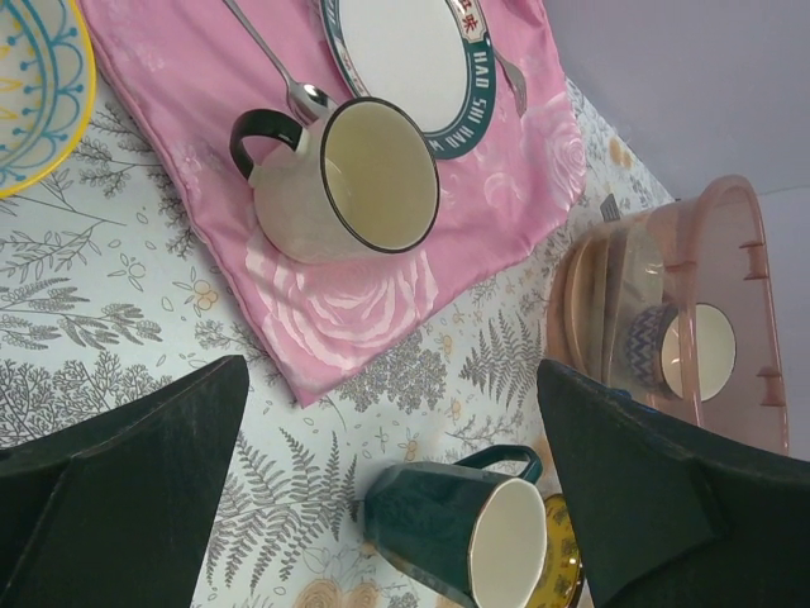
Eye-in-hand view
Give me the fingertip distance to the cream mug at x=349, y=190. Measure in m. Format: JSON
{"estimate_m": 0.223}
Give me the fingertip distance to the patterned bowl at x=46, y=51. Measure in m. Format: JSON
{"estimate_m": 0.199}
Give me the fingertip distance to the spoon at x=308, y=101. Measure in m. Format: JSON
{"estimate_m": 0.256}
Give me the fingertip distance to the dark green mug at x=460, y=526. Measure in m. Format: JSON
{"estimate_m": 0.181}
